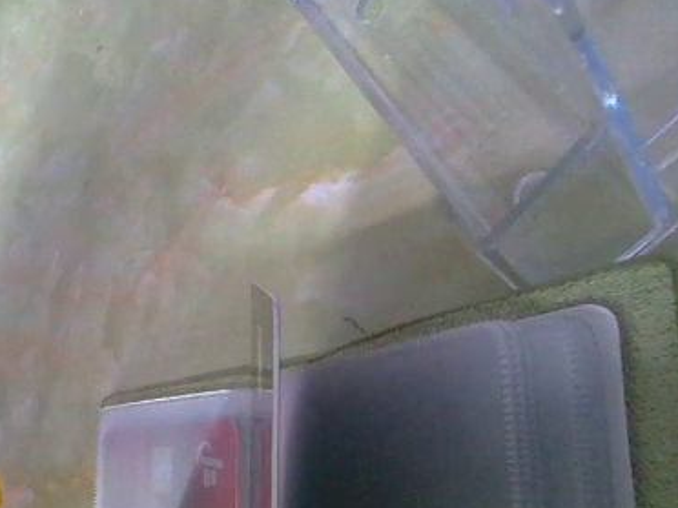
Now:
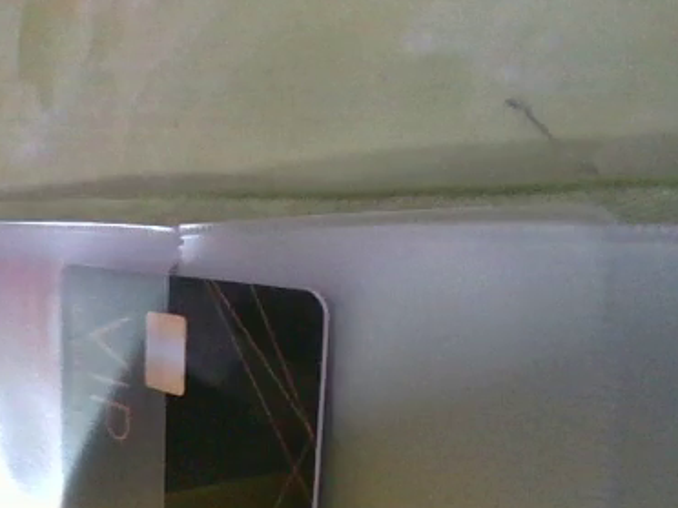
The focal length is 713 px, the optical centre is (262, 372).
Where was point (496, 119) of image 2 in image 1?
[340, 328]
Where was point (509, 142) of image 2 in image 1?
[348, 339]
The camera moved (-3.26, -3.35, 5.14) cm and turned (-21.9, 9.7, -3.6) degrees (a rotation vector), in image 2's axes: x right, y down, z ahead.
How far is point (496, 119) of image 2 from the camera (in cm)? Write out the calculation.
Same point in image 1: (340, 328)
Lens distortion: small
Without the rotation = (340, 328) rotated by (21.9, -9.7, 3.6) degrees = (231, 35)
Shift in x = 231 − 496 = -265 px
Pixels from centre = 231 − 262 = -31 px
Depth = (focal length × move right − pixels from centre × move ahead) / shift = (713 × (-3.26) − (-31) × 5.14) / (-265) = (-2324.38 − (-159.34)) / (-265) = -2165.04 / (-265) = 8.2 cm
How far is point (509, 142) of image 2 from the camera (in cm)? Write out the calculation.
Same point in image 1: (348, 339)
Lens distortion: small
Without the rotation = (348, 339) rotated by (21.9, -9.7, 3.6) degrees = (239, 49)
Shift in x = 239 − 509 = -270 px
Pixels from centre = 239 − 262 = -23 px
Depth = (focal length × move right − pixels from centre × move ahead) / shift = (713 × (-3.26) − (-23) × 5.14) / (-270) = (-2324.38 − (-118.22)) / (-270) = -2206.16 / (-270) = 8.2 cm
